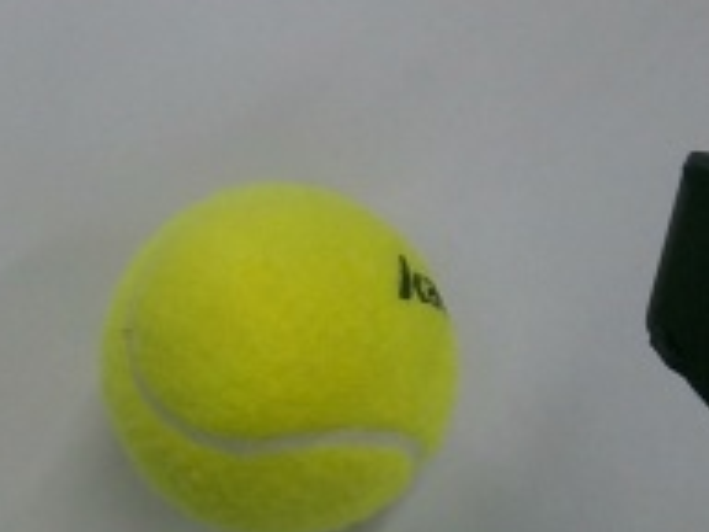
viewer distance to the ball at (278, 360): 4.8 in
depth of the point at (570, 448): 7.7 in
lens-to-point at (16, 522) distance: 6.5 in
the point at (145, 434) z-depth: 5.2 in
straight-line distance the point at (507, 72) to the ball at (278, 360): 5.2 in
